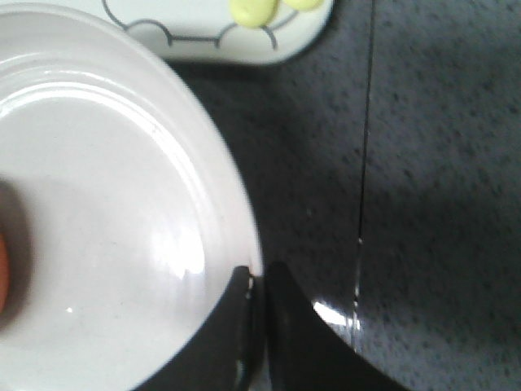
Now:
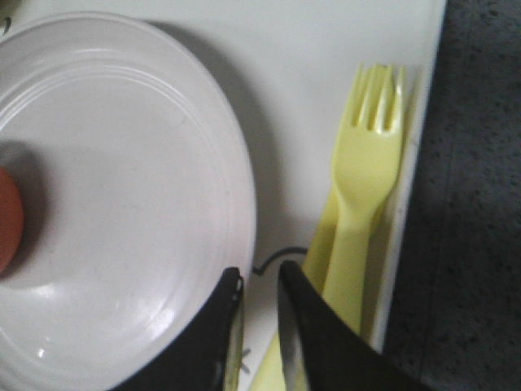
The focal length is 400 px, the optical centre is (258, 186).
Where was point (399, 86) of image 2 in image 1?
out of view
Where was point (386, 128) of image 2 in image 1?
out of view
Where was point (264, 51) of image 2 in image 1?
out of view
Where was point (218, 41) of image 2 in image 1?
out of view
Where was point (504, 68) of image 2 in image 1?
out of view
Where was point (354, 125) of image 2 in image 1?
out of view
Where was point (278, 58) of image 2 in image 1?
out of view
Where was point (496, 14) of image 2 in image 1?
out of view
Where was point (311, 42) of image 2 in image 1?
out of view
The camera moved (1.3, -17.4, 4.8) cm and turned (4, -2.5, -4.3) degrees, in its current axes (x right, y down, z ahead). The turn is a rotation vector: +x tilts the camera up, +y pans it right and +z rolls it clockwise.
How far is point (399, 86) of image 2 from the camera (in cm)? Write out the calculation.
In image 1: out of view, so can't triangulate
Depth ≈ 15.4 cm
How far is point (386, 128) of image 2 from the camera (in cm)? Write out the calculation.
In image 1: out of view, so can't triangulate
Depth ≈ 15.7 cm
